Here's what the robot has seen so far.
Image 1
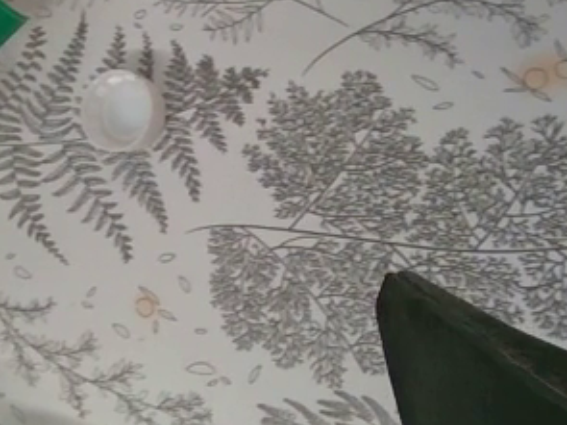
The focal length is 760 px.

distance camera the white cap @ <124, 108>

28.5 cm or so.

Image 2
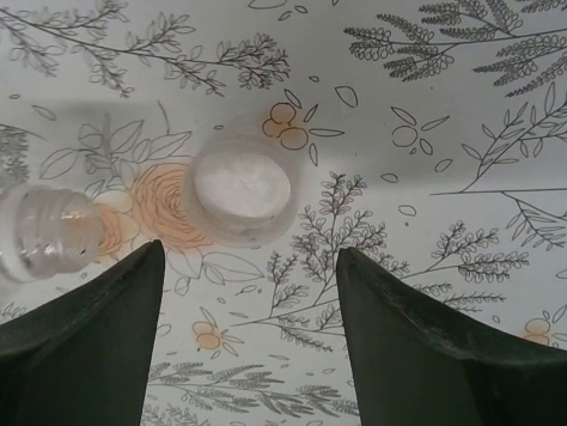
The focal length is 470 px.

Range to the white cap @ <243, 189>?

17.1 cm or so.

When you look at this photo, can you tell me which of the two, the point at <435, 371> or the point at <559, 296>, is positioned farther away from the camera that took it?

The point at <559, 296>, by depth.

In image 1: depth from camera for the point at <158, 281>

Roughly 28.8 cm.

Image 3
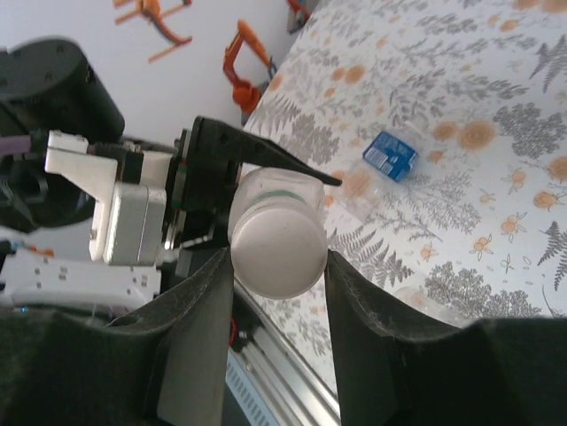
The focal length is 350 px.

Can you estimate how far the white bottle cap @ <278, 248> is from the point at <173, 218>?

Estimated: 11.4 cm.

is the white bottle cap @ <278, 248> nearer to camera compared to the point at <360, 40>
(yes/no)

yes

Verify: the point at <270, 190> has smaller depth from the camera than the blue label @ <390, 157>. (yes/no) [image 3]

yes

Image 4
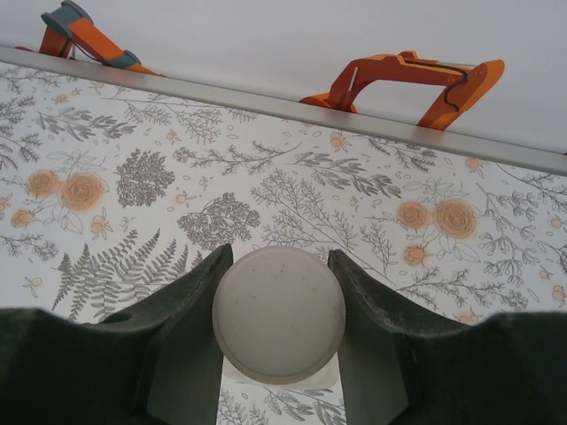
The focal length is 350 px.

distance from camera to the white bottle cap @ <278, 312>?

It's about 10.3 cm away.

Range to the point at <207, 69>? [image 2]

Roughly 15.0 cm.

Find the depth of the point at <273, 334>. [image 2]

Somewhere near 21.2 cm.

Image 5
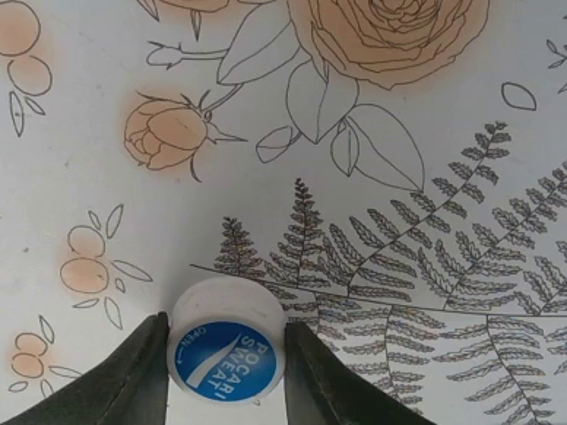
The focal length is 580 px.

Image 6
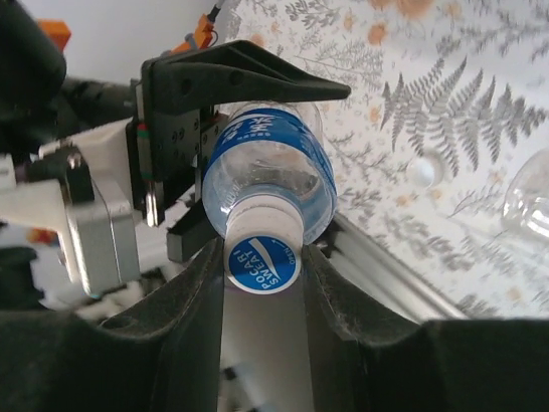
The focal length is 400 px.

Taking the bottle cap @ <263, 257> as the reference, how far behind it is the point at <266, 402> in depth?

Close to 63.3 cm.

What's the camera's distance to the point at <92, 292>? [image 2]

Its depth is about 9.9 cm.

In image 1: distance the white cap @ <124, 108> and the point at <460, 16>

Estimated: 12.4 cm.

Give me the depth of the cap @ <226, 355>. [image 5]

The depth is 13.0 cm.

